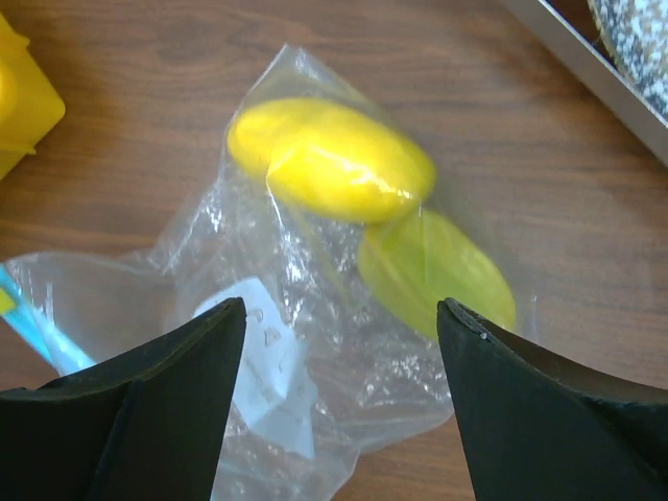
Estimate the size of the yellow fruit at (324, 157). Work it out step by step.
Actual size ≈ 11.1 cm
Opposite edges: (232, 123), (427, 195)
Size in pixels = √((427 - 232)² + (195 - 123)²) = 208 px
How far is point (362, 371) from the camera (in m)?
0.267
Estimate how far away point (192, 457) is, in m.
0.099
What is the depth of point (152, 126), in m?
0.281
